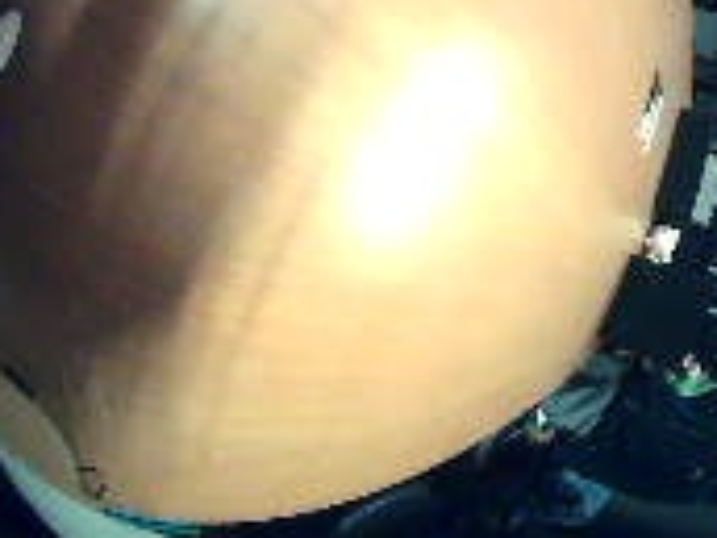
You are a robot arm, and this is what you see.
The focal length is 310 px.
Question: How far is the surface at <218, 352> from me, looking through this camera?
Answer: 16.3 cm

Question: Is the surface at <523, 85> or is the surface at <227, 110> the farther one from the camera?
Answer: the surface at <523, 85>

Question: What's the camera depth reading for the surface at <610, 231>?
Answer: 47.9 cm

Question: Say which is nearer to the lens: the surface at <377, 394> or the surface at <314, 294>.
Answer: the surface at <314, 294>

